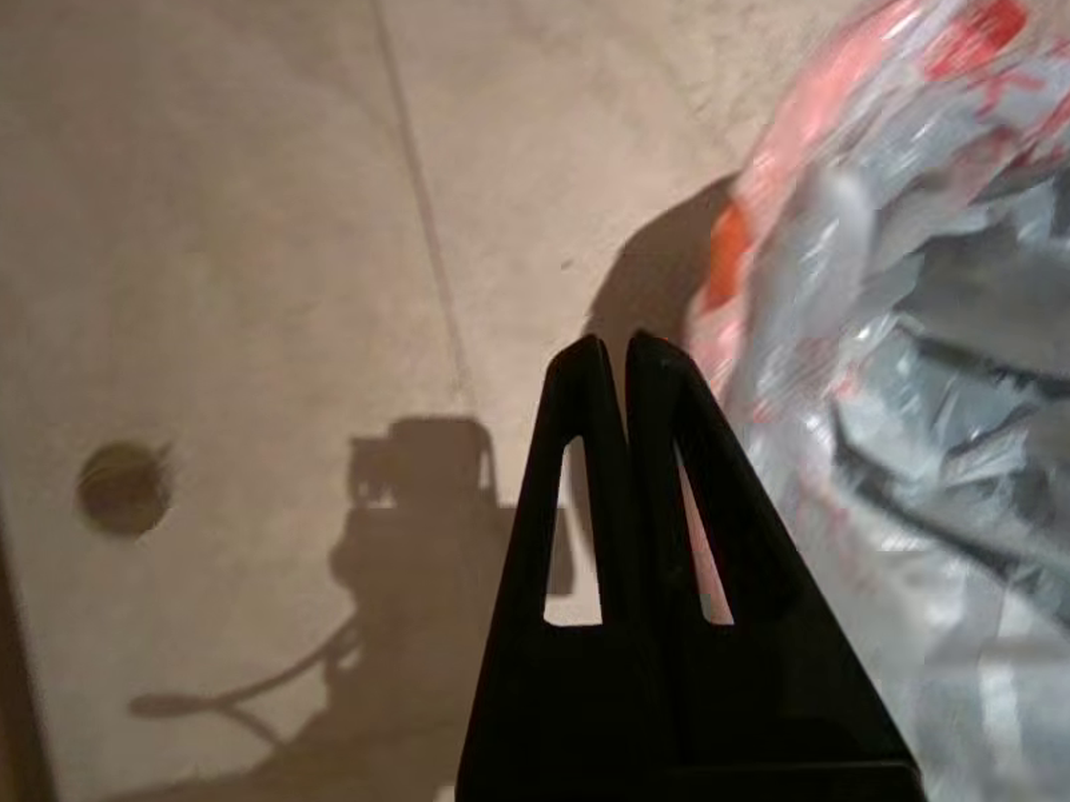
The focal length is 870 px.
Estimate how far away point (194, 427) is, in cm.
56.4
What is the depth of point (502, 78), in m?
0.56
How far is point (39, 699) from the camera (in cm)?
55.8
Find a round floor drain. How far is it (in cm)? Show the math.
Pixel: (120, 482)
Opposite edges: (79, 478), (169, 500)
Span in the image = sqrt((169 - 79)^2 + (500 - 478)^2) = 93 px
Real span ≈ 6.1 cm
Distance from the camera = focal length * real span / span in the image = 870 * 6.1 / 93 = 57.1 cm
